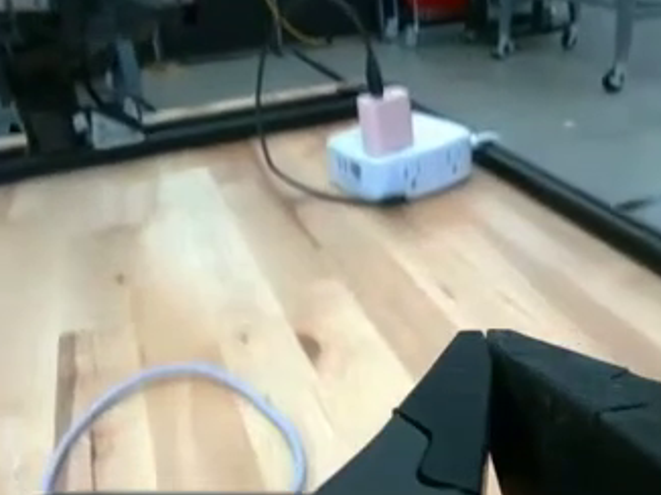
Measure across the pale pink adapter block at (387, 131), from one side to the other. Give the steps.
Actual size ≈ 4.3 cm
Opposite edges: (382, 99), (391, 151)
Size in pixels = √((391 - 382)² + (151 - 99)²) = 53 px
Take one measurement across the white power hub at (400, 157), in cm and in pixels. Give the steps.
Actual size ≈ 12.6 cm
Opposite edges: (330, 175), (470, 141)
Size in pixels = √((470 - 330)² + (175 - 141)²) = 144 px
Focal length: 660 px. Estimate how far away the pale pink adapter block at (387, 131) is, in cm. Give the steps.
Depth = focal length · actual size / size in pixels = 660 · 4.3 / 53 = 53.5 cm
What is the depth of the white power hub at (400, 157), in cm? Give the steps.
Depth = focal length · actual size / size in pixels = 660 · 12.6 / 144 = 57.8 cm
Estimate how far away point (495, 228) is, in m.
0.505
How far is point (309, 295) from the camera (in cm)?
43.4
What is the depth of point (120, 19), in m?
0.495
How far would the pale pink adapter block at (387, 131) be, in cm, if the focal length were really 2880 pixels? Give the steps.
Depth = focal length · actual size / size in pixels = 2880 · 4.3 / 53 = 233.7 cm
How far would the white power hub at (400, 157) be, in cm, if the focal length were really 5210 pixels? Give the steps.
Depth = focal length · actual size / size in pixels = 5210 · 12.6 / 144 = 455.9 cm
